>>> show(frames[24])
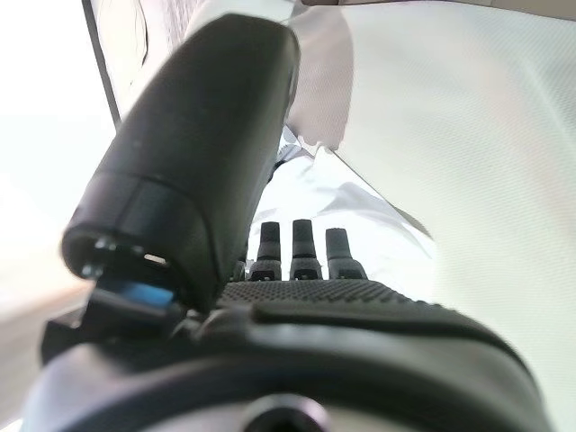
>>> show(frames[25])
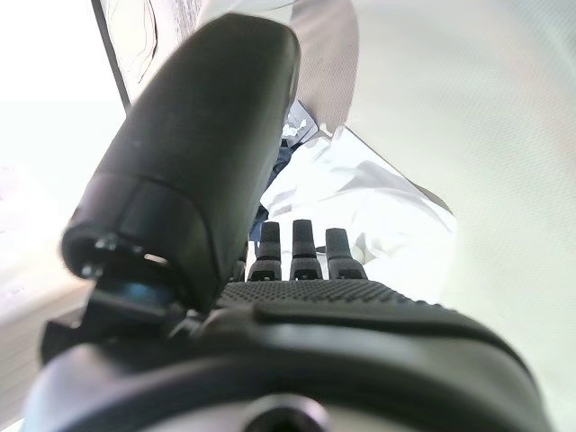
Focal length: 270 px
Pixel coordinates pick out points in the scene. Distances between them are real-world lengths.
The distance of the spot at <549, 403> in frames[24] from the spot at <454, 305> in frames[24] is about 0.129 m.
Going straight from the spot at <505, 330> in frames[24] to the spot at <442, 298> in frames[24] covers 0.065 m.
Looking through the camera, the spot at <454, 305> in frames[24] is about 0.327 m away.
